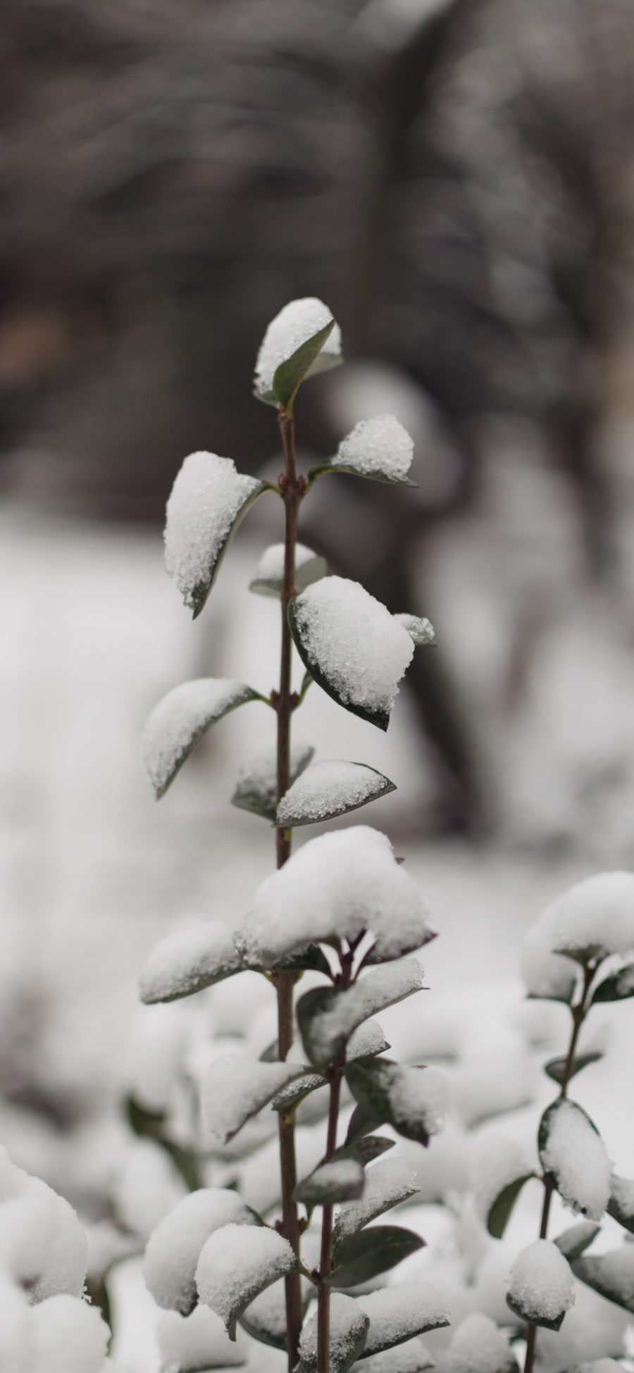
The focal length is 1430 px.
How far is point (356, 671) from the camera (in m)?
0.372
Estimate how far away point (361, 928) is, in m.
0.350
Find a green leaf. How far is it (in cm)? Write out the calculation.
Pixel: (205, 522)
Edges: (184, 603), (222, 457)
Size in pixels = √((222 - 184)² + (603 - 457)²) = 151 px
Actual size ≈ 4.2 cm
Distance = focal length · actual size / size in pixels = 1430 · 4.2 / 151 = 39.8 cm
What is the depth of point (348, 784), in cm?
38.9
